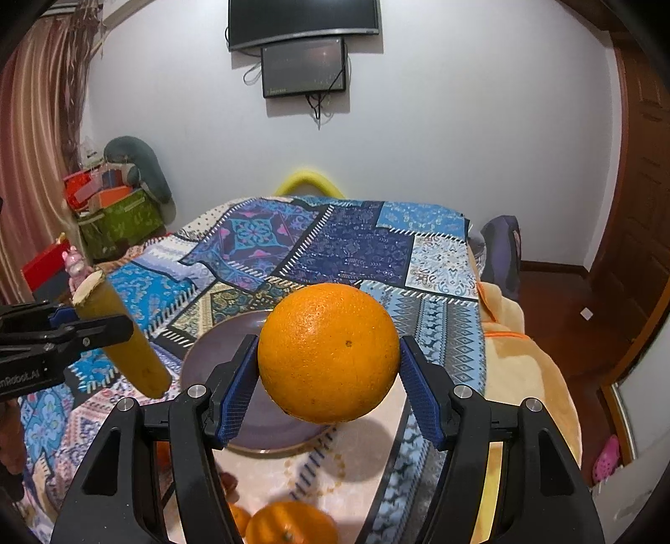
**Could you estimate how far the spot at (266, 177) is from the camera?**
Estimated at 127.4 centimetres.

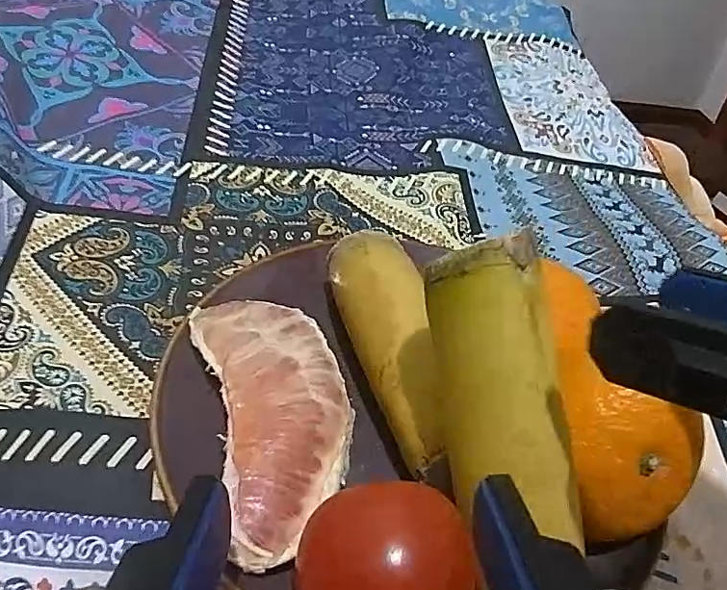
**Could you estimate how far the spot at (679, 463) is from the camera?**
Estimated at 16.1 centimetres.

